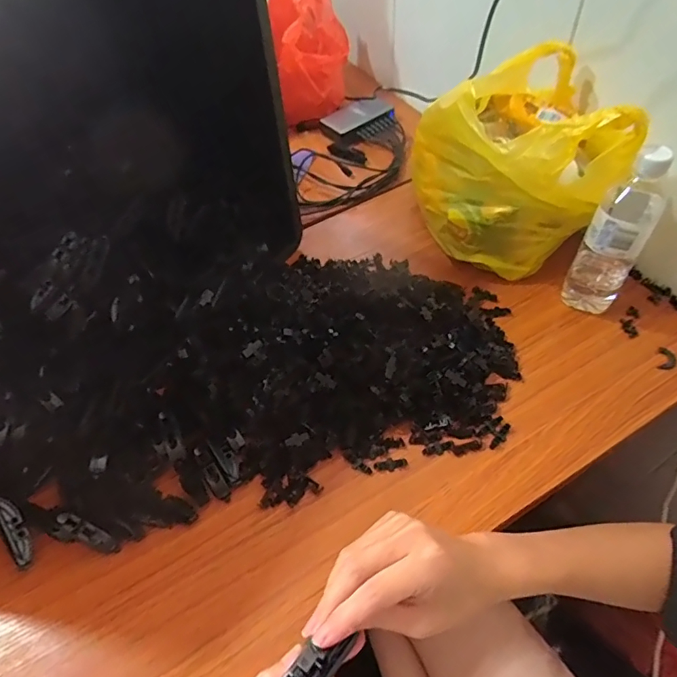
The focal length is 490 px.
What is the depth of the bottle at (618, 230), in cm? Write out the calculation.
Opposite edges: (666, 146), (575, 309)
Actual span ≈ 21.0 cm
Span in the image = sqrt((666 - 575)^2 + (309 - 146)^2) = 187 px
Distance from the camera = focal length * actual span / span in the image = 490 * 21.0 / 187 = 55.0 cm
